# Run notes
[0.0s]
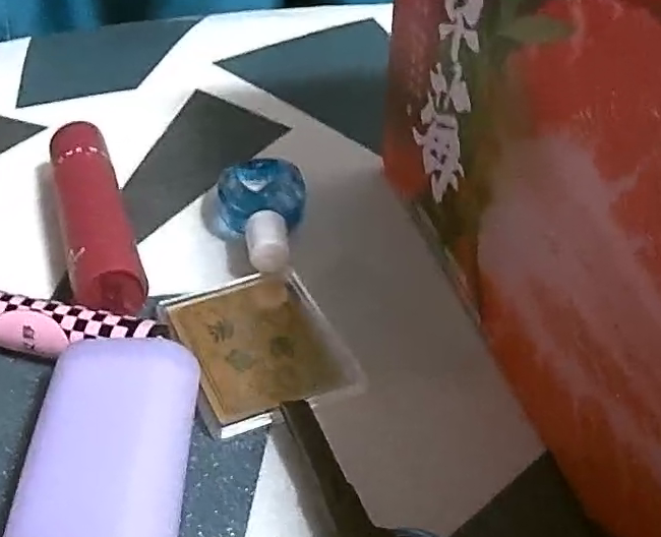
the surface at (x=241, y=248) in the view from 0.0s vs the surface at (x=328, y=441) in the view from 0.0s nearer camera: the surface at (x=328, y=441) in the view from 0.0s
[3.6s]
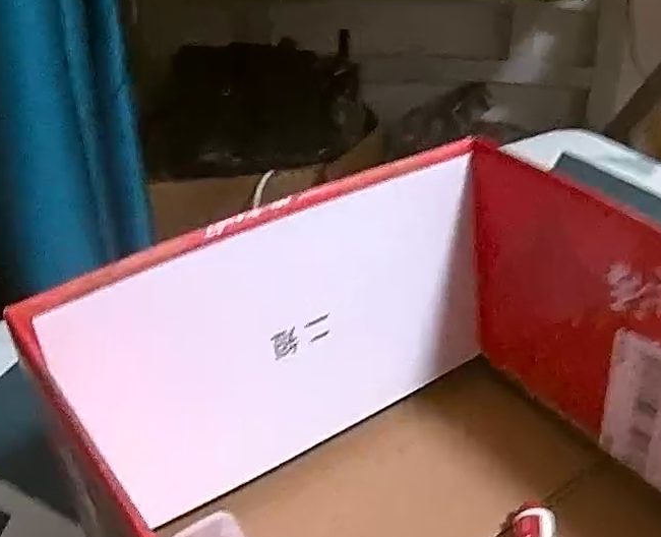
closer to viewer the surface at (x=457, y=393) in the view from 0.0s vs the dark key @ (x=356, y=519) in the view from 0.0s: the dark key @ (x=356, y=519) in the view from 0.0s
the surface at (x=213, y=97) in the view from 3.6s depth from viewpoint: 100.0 cm
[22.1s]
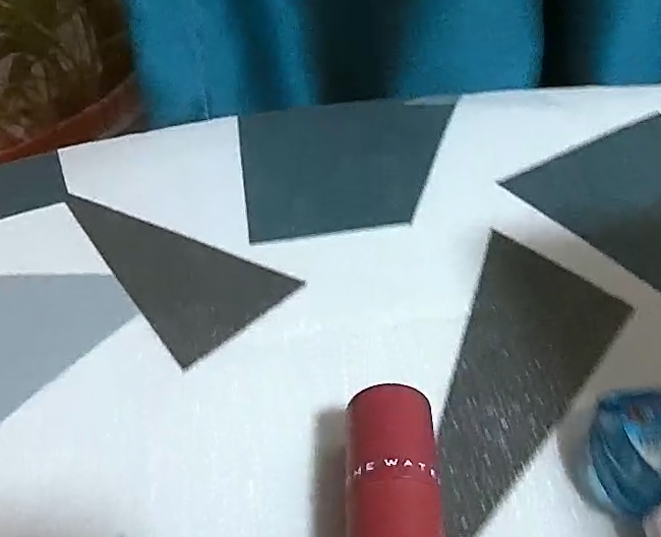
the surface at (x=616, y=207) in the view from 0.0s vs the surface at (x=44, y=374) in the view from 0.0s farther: the surface at (x=44, y=374) in the view from 0.0s
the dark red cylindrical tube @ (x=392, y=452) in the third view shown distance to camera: 16.1 cm
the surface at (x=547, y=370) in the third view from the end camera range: 19.2 cm
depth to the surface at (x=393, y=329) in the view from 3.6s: 36.2 cm
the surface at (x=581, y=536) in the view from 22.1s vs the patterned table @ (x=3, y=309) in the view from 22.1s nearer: the surface at (x=581, y=536) in the view from 22.1s
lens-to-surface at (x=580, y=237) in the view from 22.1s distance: 28.2 cm
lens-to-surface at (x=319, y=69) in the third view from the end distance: 39.1 cm
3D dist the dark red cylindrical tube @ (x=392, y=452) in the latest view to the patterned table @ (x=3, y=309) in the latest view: 19.1 cm
